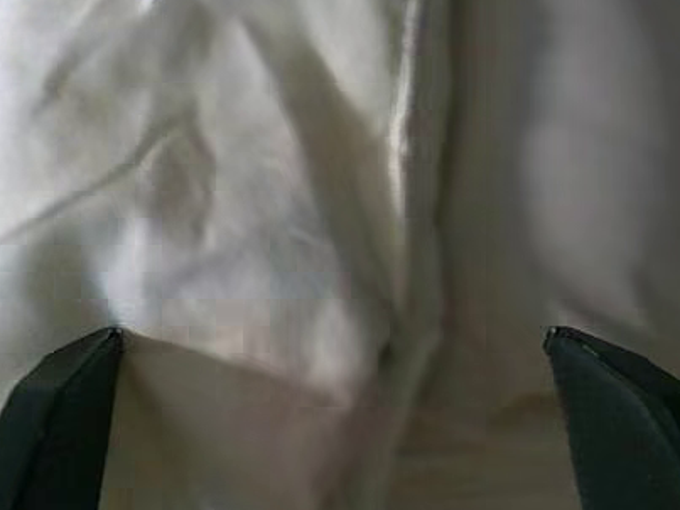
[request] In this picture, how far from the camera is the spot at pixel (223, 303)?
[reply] The distance between the lens and the spot at pixel (223, 303) is 109 millimetres.
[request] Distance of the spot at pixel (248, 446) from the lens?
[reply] From the viewpoint of this photo, the spot at pixel (248, 446) is 107 millimetres away.
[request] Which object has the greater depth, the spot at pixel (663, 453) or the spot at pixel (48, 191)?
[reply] Between the spot at pixel (663, 453) and the spot at pixel (48, 191), the greater distance from the camera belongs to the spot at pixel (48, 191).
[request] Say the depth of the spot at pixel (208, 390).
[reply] In this image, the depth of the spot at pixel (208, 390) is roughly 107 millimetres.
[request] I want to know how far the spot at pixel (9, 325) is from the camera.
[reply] In this image, the depth of the spot at pixel (9, 325) is roughly 107 millimetres.
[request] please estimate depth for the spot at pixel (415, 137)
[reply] The spot at pixel (415, 137) is at a depth of 128 millimetres.
